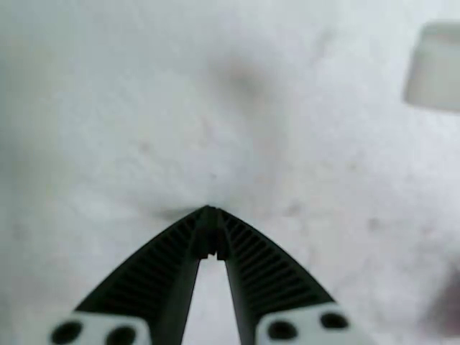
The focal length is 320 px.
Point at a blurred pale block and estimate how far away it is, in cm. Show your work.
Pixel: (435, 65)
Endpoints: (431, 23), (431, 108)
Span in the image = 108 - 23 = 85 px
True span ≈ 3.0 cm
Distance from the camera = focal length · true span / span in the image = 320 · 3.0 / 85 = 11.3 cm
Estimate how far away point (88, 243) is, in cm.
15.4
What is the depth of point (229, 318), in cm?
17.4
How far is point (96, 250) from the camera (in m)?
0.156
